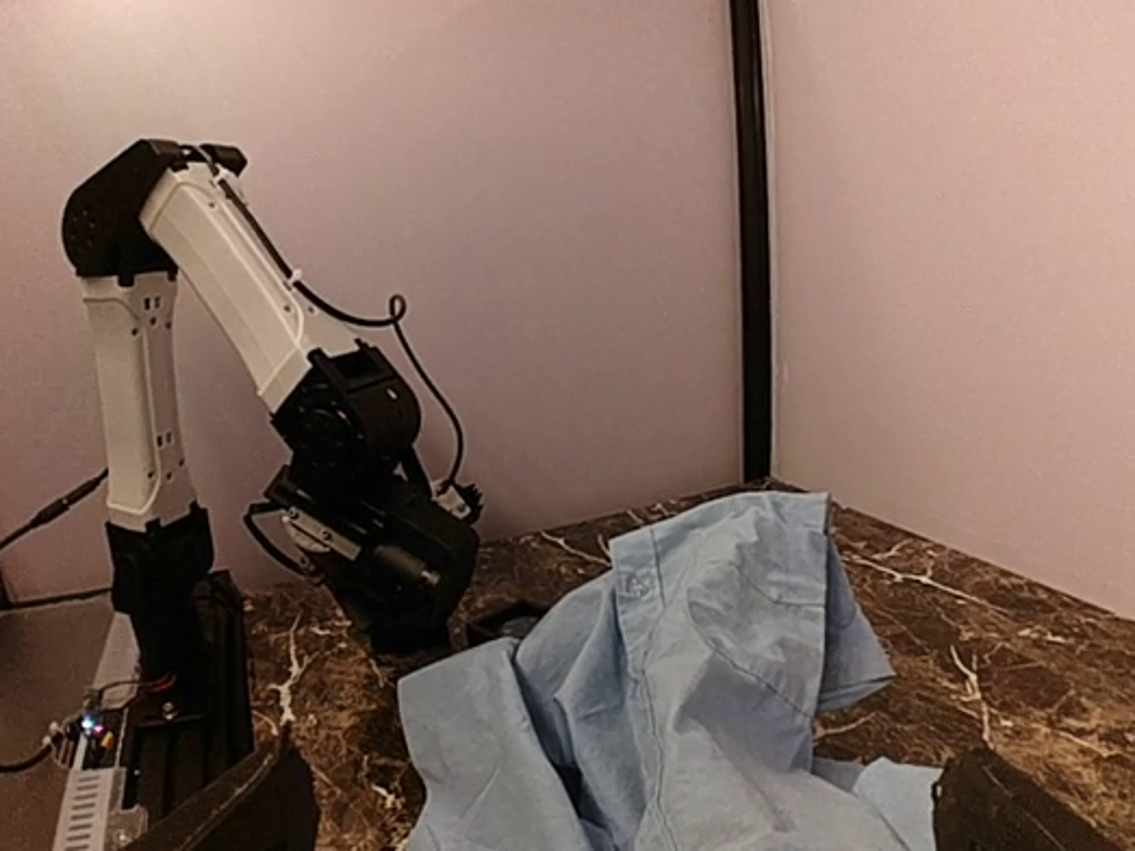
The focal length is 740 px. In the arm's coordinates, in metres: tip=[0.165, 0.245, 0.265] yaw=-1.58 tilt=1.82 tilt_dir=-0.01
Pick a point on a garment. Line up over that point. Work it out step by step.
Garment: at (615, 763)
Spot straight below the gripper: below the picture
Gap right in the picture: about -0.011 m
Gap up in the picture: about 0.244 m
Picture right, in the arm's axes = (cos(yaw), sin(yaw)) = (cos(-1.58), sin(-1.58)) = (-0.009, -1.000)
Picture up, in the arm's axes = (-sin(yaw), cos(yaw)) = (1.000, -0.009)
Move = gap right * picture right + gap up * picture up = -0.011 * (-0.009, -1.000) + 0.244 * (1.000, -0.009) = (0.244, 0.009) m
Target = tip + move = (0.165, 0.245) + (0.244, 0.009) = (0.409, 0.254) m
Length of the move = sqrt(0.244^2 + 0.009^2) = 0.244 m
Lined up already (within 0.02 m)? 0.244 >= 0.02, so no
